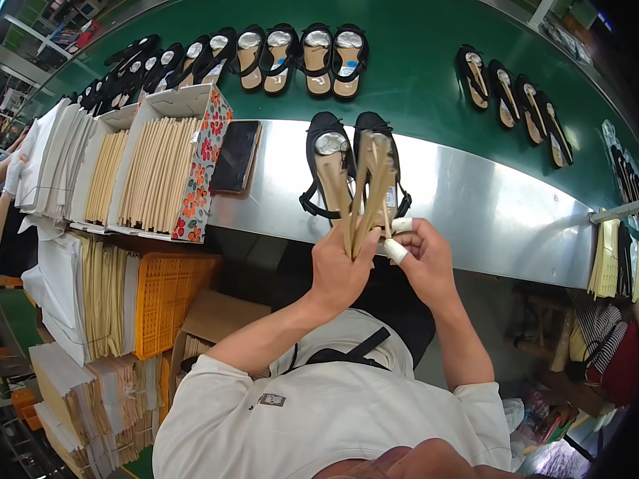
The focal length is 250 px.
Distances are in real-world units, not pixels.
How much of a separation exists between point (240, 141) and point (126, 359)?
87.8 centimetres

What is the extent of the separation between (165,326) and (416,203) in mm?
1522

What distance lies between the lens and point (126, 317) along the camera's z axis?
0.592m

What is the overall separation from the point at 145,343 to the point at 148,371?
0.243 metres

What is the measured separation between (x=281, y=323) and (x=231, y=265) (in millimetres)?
983

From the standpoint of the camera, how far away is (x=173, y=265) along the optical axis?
2.703 feet

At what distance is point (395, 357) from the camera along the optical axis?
1.435 ft

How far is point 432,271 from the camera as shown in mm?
301

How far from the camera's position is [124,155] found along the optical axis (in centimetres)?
38.4

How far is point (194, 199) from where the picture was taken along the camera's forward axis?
0.396 metres

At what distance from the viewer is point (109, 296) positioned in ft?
1.701

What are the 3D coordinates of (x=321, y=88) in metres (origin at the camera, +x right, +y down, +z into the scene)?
(0.013, -0.334, 0.472)

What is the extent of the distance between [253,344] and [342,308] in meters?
0.146

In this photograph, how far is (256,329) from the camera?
0.349 meters

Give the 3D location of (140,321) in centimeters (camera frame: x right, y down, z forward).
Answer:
(-60.6, 29.0, 64.4)

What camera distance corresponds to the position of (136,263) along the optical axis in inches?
24.60

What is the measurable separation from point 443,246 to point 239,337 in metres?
0.328

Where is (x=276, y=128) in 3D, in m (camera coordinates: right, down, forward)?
(-0.268, -0.734, 1.486)
